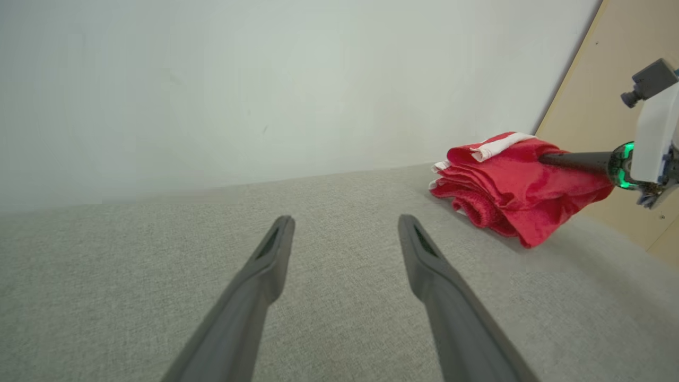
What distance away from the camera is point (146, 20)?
367mm

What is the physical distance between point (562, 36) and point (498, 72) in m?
0.403

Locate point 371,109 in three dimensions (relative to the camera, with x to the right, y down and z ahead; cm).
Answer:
(7.9, -23.7, 66.2)

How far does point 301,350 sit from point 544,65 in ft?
4.384

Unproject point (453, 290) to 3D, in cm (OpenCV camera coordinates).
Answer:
(3.0, 2.3, 6.8)

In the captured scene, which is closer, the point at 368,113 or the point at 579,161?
the point at 579,161

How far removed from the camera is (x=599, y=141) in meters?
0.975

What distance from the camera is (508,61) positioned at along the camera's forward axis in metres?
0.859

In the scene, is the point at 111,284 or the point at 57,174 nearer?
the point at 111,284

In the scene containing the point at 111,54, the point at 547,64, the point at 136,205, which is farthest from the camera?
the point at 547,64

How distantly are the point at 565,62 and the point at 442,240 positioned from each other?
4.346ft

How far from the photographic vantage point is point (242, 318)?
6.4cm

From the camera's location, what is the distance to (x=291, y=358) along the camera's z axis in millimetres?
139

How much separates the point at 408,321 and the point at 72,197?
1.833 ft

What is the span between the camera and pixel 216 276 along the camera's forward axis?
0.178 metres

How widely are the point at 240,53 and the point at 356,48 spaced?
0.835 ft

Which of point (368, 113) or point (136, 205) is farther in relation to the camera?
point (368, 113)

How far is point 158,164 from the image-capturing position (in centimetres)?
46.5

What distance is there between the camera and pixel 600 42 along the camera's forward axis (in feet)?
2.977

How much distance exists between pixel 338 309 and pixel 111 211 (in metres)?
0.225

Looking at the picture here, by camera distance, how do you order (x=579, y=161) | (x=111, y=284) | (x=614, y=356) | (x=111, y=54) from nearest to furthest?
(x=111, y=284) → (x=614, y=356) → (x=579, y=161) → (x=111, y=54)

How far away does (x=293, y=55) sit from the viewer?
50.3 cm

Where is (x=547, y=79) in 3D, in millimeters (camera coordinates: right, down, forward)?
(863, -513, 1045)
